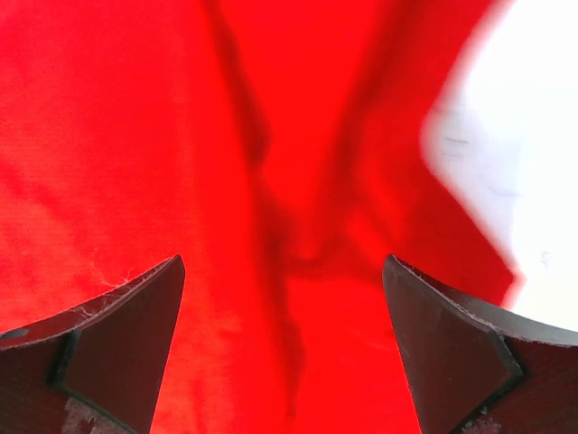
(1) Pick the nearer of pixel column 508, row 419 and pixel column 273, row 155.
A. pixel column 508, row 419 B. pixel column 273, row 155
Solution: A. pixel column 508, row 419
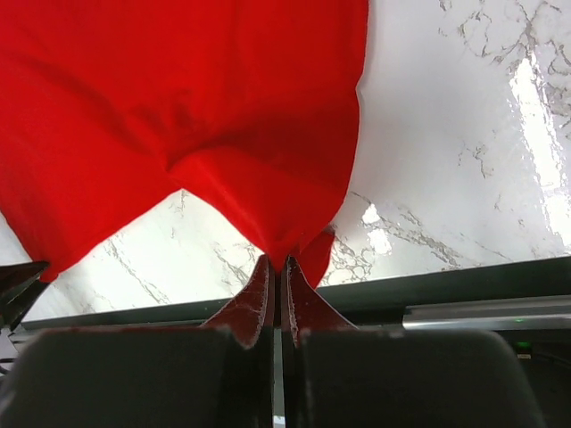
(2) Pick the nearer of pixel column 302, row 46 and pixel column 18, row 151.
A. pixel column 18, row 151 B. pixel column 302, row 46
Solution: B. pixel column 302, row 46
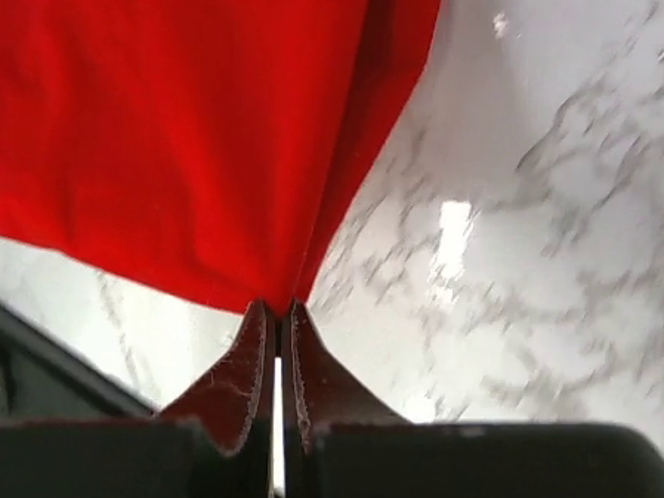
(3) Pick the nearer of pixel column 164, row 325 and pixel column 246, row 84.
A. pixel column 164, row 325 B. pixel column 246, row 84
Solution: B. pixel column 246, row 84
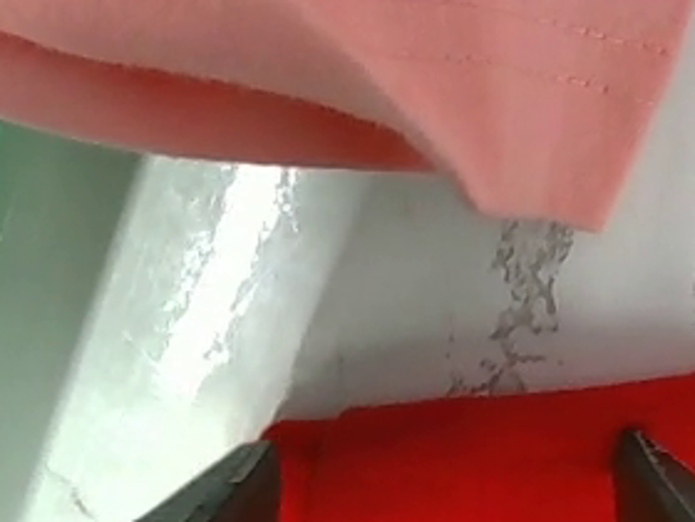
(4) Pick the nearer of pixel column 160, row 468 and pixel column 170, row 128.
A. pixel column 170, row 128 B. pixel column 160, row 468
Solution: A. pixel column 170, row 128
